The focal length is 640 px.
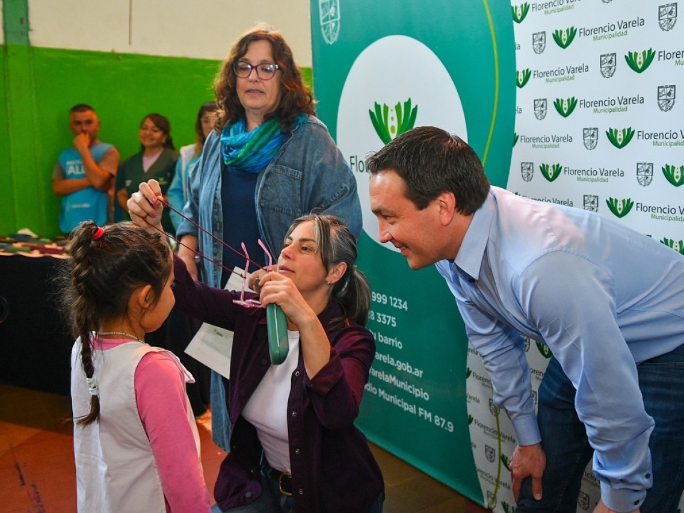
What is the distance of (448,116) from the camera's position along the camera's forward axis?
2.79m

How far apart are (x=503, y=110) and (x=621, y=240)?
1.05 m

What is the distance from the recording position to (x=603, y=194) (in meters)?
2.20

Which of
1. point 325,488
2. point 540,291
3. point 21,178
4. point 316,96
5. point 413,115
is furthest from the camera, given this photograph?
point 21,178

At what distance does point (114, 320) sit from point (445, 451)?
2.02 m

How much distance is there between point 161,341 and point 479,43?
2.39 m

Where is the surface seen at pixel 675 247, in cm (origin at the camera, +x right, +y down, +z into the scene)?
(104, -3, 200)

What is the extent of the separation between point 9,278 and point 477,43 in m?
3.30

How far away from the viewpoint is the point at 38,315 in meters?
4.15

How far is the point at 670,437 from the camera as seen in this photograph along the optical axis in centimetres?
166

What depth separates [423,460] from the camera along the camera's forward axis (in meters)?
3.24

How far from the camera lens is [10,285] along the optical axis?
165 inches

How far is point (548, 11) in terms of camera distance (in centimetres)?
231

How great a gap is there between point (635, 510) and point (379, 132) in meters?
2.05

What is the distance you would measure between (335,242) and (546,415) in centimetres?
84

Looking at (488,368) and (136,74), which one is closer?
(488,368)

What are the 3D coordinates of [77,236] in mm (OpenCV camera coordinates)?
(-619, -47, 1517)

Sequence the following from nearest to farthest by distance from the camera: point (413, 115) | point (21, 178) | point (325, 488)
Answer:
1. point (325, 488)
2. point (413, 115)
3. point (21, 178)

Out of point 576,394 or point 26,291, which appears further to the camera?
point 26,291

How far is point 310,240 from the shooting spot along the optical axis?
1.85 metres

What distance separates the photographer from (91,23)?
5957mm

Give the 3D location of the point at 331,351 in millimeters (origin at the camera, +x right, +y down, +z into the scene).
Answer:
(-27, 238, 1610)

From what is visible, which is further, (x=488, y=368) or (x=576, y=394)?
(x=488, y=368)
